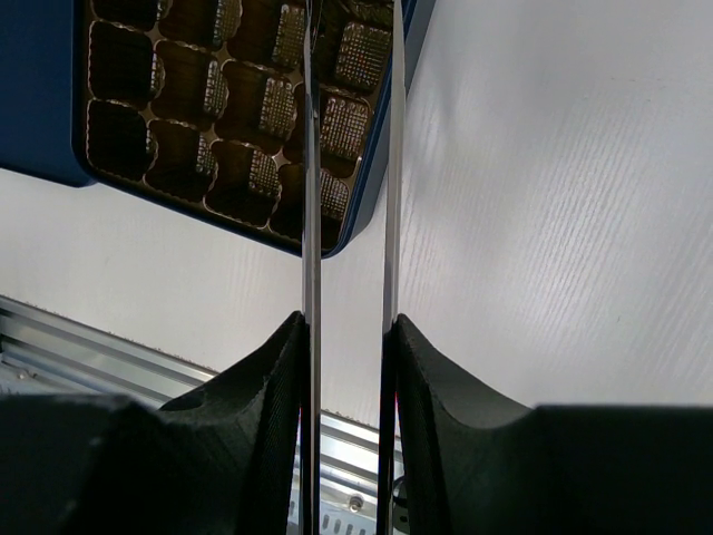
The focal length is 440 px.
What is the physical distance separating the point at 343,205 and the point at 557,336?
16.0cm

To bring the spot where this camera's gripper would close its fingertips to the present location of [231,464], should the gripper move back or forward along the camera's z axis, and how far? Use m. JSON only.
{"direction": "back", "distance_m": 0.095}

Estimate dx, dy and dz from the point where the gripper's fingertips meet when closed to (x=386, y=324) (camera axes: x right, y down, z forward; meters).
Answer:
(0.022, 0.021, 0.147)

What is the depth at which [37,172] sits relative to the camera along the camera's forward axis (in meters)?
0.352

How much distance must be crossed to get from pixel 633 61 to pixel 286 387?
0.805ft

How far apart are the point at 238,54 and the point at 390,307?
0.173 meters

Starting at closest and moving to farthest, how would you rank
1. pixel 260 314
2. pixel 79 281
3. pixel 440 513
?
pixel 440 513, pixel 260 314, pixel 79 281

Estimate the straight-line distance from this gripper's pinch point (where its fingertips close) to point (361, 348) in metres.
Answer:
0.177

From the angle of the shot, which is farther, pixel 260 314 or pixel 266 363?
pixel 260 314

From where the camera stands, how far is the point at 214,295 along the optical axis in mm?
342

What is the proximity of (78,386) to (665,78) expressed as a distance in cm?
51.9

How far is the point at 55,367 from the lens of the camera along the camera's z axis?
0.421m

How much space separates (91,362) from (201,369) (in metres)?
0.120

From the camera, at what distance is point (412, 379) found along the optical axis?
0.087 m

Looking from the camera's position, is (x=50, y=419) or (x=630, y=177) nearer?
(x=50, y=419)

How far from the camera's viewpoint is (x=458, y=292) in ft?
0.943

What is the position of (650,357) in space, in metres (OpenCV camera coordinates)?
(0.181, 0.056, 0.267)

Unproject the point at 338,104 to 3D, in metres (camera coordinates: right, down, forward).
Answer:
(-0.012, -0.099, 0.264)

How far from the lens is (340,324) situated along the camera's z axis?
0.320 m

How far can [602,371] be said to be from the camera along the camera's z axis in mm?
278

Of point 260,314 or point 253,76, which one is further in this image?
point 260,314

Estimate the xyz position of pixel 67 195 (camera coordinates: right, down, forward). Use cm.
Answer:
(-23.6, -5.8, 35.1)

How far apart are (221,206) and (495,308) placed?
184 millimetres

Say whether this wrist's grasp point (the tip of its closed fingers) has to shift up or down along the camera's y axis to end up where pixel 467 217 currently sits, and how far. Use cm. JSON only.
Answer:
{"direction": "up", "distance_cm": 4.8}

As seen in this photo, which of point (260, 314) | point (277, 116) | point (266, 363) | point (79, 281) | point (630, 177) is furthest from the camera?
point (79, 281)

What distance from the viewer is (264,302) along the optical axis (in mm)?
331

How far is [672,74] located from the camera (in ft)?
0.725
